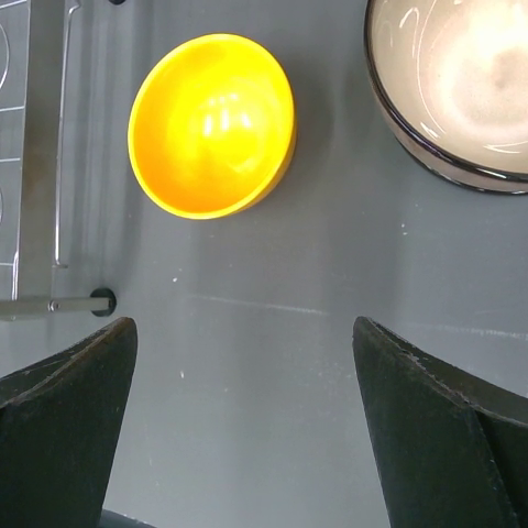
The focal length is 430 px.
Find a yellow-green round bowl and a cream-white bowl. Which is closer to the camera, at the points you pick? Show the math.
Yellow-green round bowl: pixel (212, 127), depth ≈ 29.3 cm
Cream-white bowl: pixel (491, 87), depth ≈ 21.2 cm
Depths: 21.2 < 29.3
Closer to the camera: cream-white bowl
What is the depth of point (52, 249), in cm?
30.0
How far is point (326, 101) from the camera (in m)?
0.291
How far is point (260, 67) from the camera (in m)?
0.254
